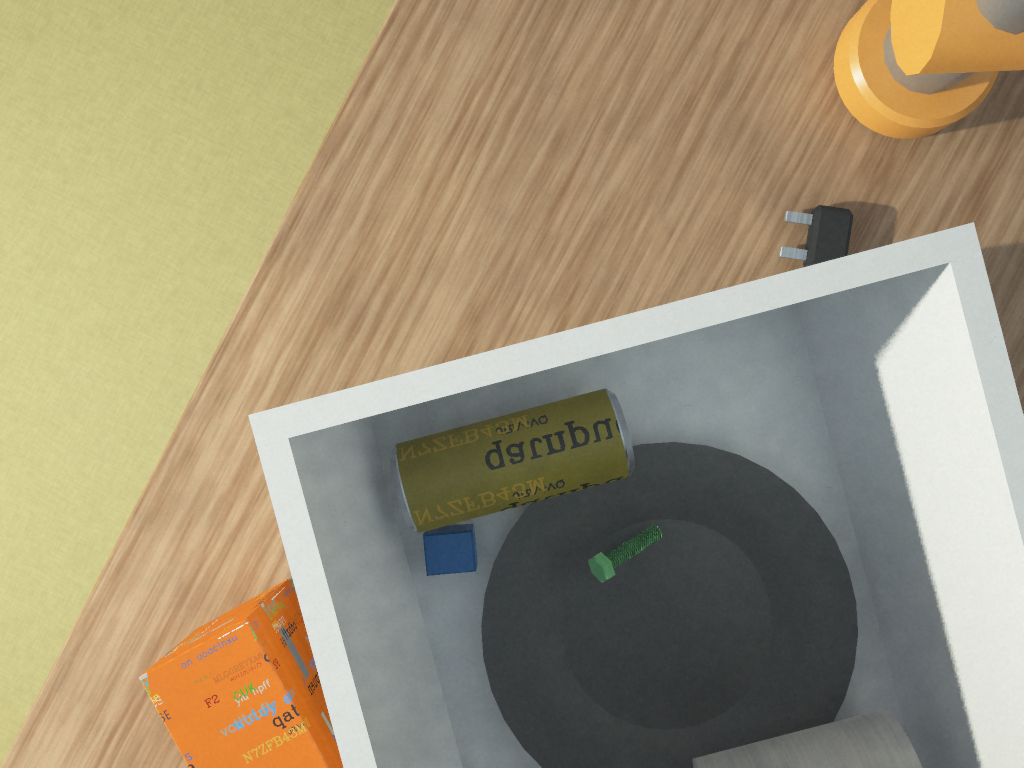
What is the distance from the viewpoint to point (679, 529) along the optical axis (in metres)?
0.607

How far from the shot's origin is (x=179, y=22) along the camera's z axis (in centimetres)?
154.3

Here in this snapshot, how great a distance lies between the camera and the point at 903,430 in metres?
0.487

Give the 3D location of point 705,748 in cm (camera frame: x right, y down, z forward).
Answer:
(11.9, 22.5, 60.5)

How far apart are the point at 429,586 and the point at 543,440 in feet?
0.444

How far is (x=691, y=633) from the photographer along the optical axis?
608 mm

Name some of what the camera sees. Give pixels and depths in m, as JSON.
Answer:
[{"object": "plate", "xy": [669, 616], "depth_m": 0.608}, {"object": "block", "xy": [450, 550], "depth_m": 0.584}]

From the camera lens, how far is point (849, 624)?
0.595 m

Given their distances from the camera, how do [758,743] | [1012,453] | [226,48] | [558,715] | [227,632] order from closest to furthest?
[1012,453] → [227,632] → [758,743] → [558,715] → [226,48]

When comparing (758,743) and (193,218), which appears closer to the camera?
(758,743)

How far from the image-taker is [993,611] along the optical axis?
43.8 centimetres

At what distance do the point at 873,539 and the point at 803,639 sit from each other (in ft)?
0.254

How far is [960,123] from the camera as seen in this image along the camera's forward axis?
610mm

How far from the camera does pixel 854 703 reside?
613 mm

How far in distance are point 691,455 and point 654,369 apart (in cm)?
5.8

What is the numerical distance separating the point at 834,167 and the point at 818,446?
6.85 inches

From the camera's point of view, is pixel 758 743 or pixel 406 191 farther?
pixel 406 191

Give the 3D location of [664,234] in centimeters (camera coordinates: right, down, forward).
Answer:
(9.5, -9.3, 61.1)
